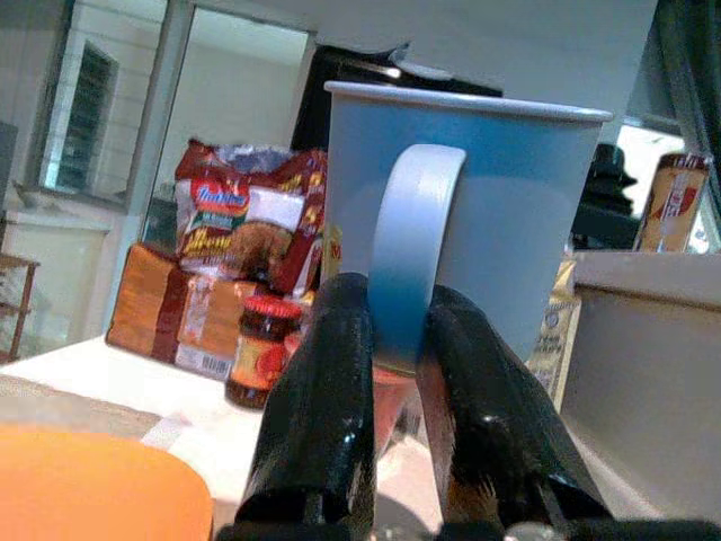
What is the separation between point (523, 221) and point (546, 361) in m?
0.312

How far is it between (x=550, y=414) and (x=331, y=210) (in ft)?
0.281

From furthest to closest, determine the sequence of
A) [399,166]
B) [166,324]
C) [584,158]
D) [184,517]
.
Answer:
1. [166,324]
2. [184,517]
3. [584,158]
4. [399,166]

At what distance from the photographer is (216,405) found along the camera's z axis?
0.442 m

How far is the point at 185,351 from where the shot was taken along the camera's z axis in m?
0.503

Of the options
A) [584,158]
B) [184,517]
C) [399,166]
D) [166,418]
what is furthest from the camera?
[166,418]

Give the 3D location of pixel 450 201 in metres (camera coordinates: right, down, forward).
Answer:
(0.017, -0.012, 0.089)

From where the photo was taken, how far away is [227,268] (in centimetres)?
50.3

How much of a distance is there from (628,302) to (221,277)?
0.411 m

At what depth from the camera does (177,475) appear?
0.279m

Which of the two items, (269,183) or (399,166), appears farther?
(269,183)

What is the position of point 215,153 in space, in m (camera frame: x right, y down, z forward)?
(-0.168, -0.128, 0.536)

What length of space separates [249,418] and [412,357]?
381mm

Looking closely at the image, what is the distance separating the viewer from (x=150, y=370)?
0.487 m

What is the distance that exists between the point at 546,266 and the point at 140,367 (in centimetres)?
47.1

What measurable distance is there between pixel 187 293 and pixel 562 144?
459 millimetres

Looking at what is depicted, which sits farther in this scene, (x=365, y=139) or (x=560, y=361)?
(x=560, y=361)

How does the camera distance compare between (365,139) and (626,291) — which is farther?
(626,291)

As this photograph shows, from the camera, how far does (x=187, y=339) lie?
1.648 feet

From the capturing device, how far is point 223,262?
0.503 metres

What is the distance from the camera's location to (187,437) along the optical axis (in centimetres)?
36.6

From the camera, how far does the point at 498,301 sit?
0.409 feet

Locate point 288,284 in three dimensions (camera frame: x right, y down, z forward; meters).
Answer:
(-0.077, 0.022, 0.497)
